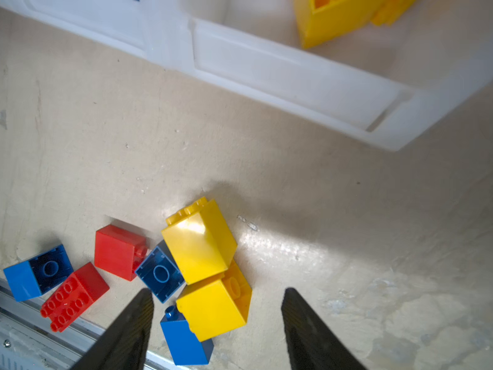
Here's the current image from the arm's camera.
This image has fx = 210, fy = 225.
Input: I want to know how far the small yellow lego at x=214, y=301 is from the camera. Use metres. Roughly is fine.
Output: 0.13 metres
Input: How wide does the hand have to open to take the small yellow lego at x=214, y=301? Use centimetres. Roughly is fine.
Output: 5 centimetres
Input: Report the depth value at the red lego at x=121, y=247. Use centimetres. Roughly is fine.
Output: 17 centimetres
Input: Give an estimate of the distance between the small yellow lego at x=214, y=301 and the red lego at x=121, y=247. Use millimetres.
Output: 87 millimetres
